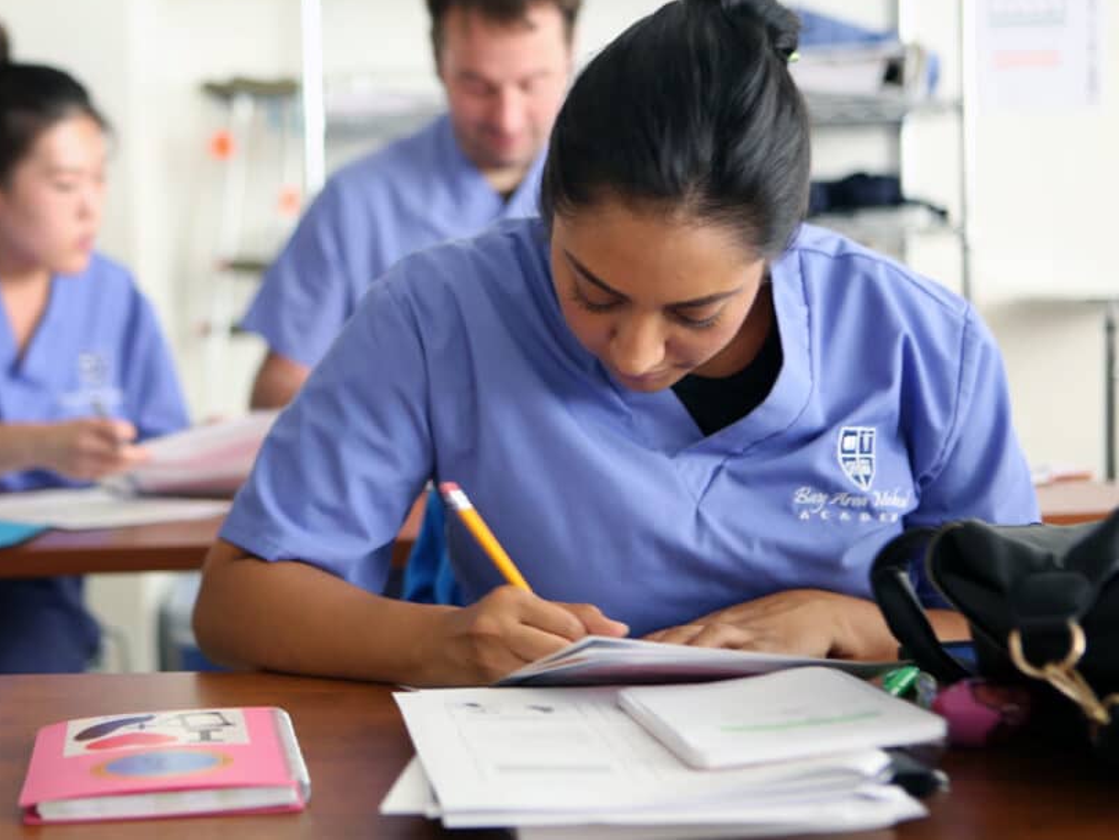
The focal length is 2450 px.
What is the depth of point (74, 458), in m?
2.676
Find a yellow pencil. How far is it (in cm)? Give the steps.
Location: (482, 534)
Edges: (444, 483), (530, 592)
Size in the image = √((530 − 444)² + (592 − 483)²) = 139 px
Real size ≈ 9.9 cm
Depth = focal length × real size / size in the image = 2450 × 9.9 / 139 = 174.5 cm
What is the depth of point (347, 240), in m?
3.119
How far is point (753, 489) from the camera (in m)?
1.833
